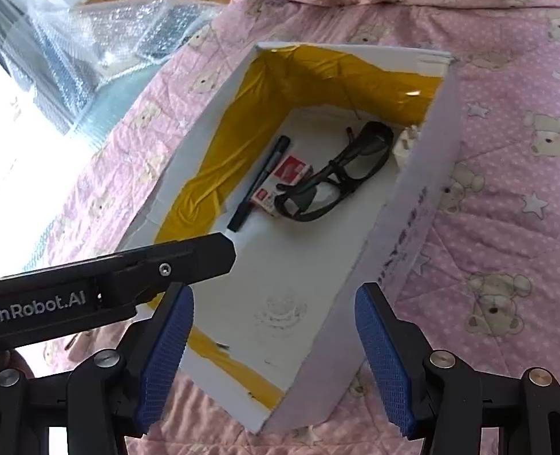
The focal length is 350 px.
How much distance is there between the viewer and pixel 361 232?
0.343 meters

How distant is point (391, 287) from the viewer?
0.271 m

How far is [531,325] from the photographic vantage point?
0.232 meters

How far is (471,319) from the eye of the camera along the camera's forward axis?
0.261m

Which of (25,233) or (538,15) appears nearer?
(538,15)

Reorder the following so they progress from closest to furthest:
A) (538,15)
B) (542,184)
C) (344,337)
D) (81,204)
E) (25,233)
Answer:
1. (344,337)
2. (542,184)
3. (538,15)
4. (81,204)
5. (25,233)

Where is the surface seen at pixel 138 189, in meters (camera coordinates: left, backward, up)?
(0.234, -0.550, 0.060)

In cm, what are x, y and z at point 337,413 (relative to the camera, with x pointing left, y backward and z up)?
(-5.1, -27.9, -16.5)

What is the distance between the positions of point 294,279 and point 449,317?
0.158 metres

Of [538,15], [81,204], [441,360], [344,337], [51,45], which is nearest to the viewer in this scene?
[441,360]

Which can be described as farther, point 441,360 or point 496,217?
point 496,217

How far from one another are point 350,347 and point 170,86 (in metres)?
0.550

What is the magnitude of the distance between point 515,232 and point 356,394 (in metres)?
0.202

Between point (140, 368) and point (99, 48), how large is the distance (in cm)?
99.3

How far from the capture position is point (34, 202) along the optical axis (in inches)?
31.88

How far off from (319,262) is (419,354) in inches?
10.52

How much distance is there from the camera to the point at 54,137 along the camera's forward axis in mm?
952

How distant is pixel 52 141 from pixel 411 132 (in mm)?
1075

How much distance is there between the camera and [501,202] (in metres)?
0.284

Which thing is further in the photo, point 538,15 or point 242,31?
point 242,31

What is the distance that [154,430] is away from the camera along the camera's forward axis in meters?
0.346

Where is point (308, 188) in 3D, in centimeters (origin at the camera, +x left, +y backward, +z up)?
(-2.9, -35.3, 4.0)

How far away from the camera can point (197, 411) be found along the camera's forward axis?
0.337m
